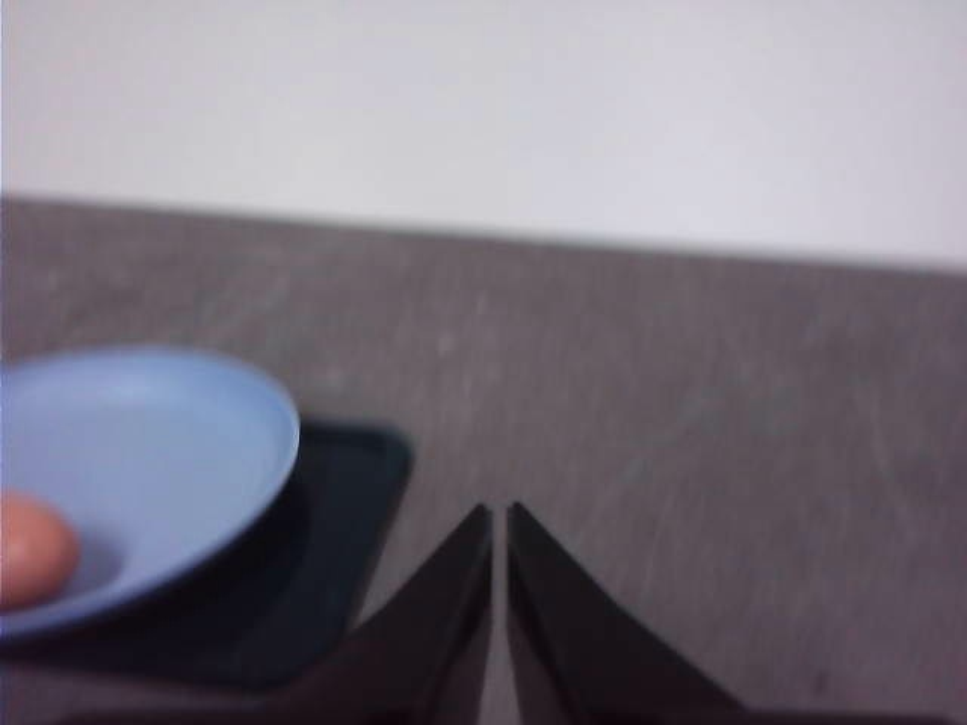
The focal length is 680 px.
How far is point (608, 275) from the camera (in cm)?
63.3
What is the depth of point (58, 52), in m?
0.693
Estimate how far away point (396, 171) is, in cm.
71.4
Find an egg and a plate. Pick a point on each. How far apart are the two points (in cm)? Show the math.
Egg: pixel (38, 542), depth ~ 25.0 cm
Plate: pixel (159, 449), depth ~ 35.2 cm
Difference in the image plane ~ 2.2 cm
Depth difference = 35.2 - 25.0 = 10.2 cm
Distance = sqrt(difference in the image plane**2 + depth difference**2) = sqrt(2.2**2 + 10.2**2) = 10.4 cm
